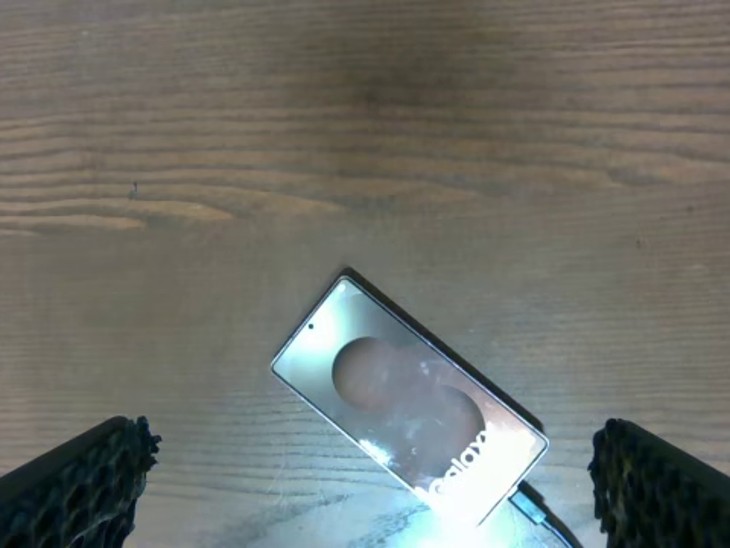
From the wrist camera view, how far is the phone at pixel (376, 375) from the fingertips, in cm? Round it. Spell it out. Twenty-one centimetres.
